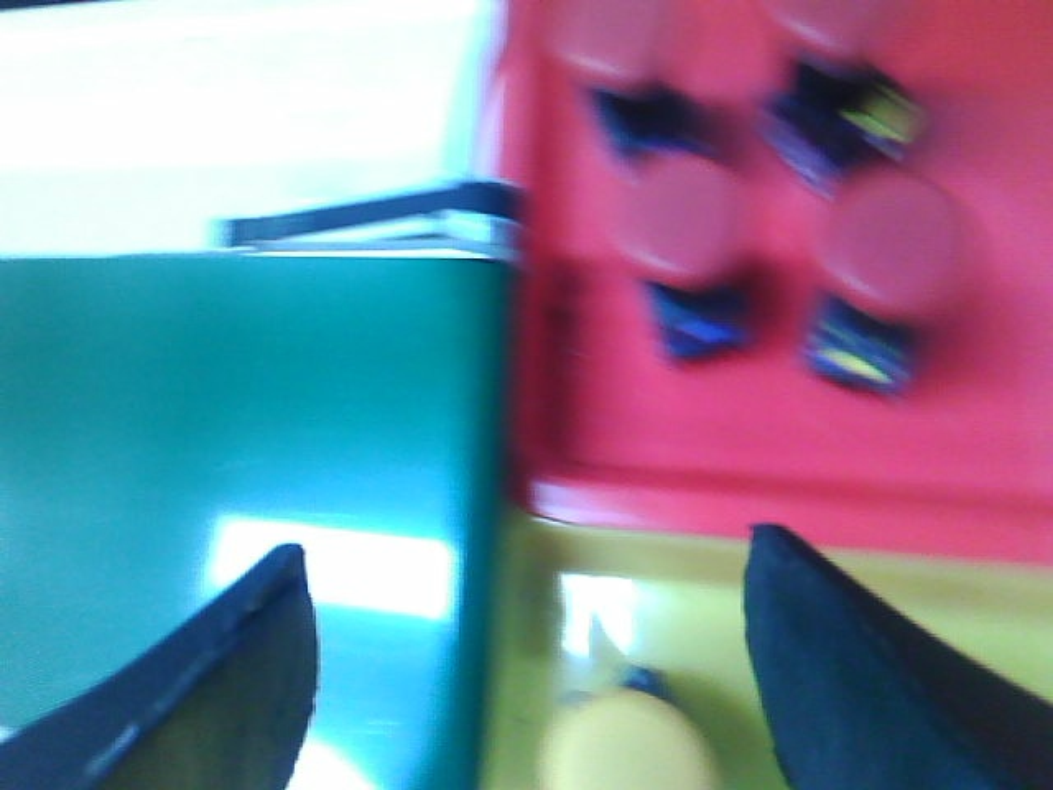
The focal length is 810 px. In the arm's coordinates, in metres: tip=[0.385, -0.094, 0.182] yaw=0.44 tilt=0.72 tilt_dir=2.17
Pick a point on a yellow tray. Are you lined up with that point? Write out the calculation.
Yellow tray: at (660, 596)
Going straight down, the gripper lands at: (613, 640)
Offset right in the picture ≈ 0.016 m
Offset up in the picture ≈ 0.013 m
Picture right, in the arm's axes = (cos(yaw), sin(yaw)) = (cos(0.44), sin(0.44)) = (0.905, 0.426)
Picture up, in the arm's axes = (-sin(yaw), cos(yaw)) = (-0.426, 0.905)
Move = offset right × picture right + offset up × picture up = 0.016 × (0.905, 0.426) + 0.013 × (-0.426, 0.905) = (0.009, 0.019) m
Target = tip + move = (0.385, -0.094) + (0.009, 0.019) = (0.394, -0.075) m
Distance to move = √(0.009² + 0.019²) = 0.021 m
Lined up (within 0.02 m)? 0.021 ≥ 0.02, so no
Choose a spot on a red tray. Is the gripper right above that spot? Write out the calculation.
Red tray: at (630, 440)
Going straight down, the gripper lands at: (613, 640)
Offset right in the picture ≈ 0.011 m
Offset up in the picture ≈ 0.066 m
Picture right, in the arm's axes = (cos(yaw), sin(yaw)) = (cos(0.44), sin(0.44)) = (0.905, 0.426)
Picture up, in the arm's axes = (-sin(yaw), cos(yaw)) = (-0.426, 0.905)
Move = offset right × picture right + offset up × picture up = 0.011 × (0.905, 0.426) + 0.066 × (-0.426, 0.905) = (-0.018, 0.064) m
Target = tip + move = (0.385, -0.094) + (-0.018, 0.064) = (0.367, -0.030) m
Distance to move = √((-0.018)² + 0.064²) = 0.066 m
Lined up (within 0.02 m)? 0.066 ≥ 0.02, so no
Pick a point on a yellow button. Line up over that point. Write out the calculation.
Yellow button: at (622, 739)
Going straight down, the gripper lands at: (613, 640)
Offset right in the picture ≈ 0.005 m
Offset up in the picture ≈ -0.024 m
Picture right, in the arm's axes = (cos(yaw), sin(yaw)) = (cos(0.44), sin(0.44)) = (0.905, 0.426)
Picture up, in the arm's axes = (-sin(yaw), cos(yaw)) = (-0.426, 0.905)
Move = offset right × picture right + offset up × picture up = 0.005 × (0.905, 0.426) + (-0.024) × (-0.426, 0.905) = (0.015, -0.020) m
Target = tip + move = (0.385, -0.094) + (0.015, -0.020) = (0.400, -0.114) m
Distance to move = √(0.015² + (-0.020)²) = 0.025 m
Lined up to begin with (within 0.02 m)? 0.025 ≥ 0.02, so no
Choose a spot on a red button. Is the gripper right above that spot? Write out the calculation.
Red button: at (890, 255)
Going straight down, the gripper lands at: (613, 640)
Offset right in the picture ≈ 0.081 m
Offset up in the picture ≈ 0.088 m
Picture right, in the arm's axes = (cos(yaw), sin(yaw)) = (cos(0.44), sin(0.44)) = (0.905, 0.426)
Picture up, in the arm's axes = (-sin(yaw), cos(yaw)) = (-0.426, 0.905)
Move = offset right × picture right + offset up × picture up = 0.081 × (0.905, 0.426) + 0.088 × (-0.426, 0.905) = (0.036, 0.114) m
Target = tip + move = (0.385, -0.094) + (0.036, 0.114) = (0.421, 0.020) m
Distance to move = √(0.036² + 0.114²) = 0.120 m
Lined up (within 0.02 m)? 0.120 ≥ 0.02, so no
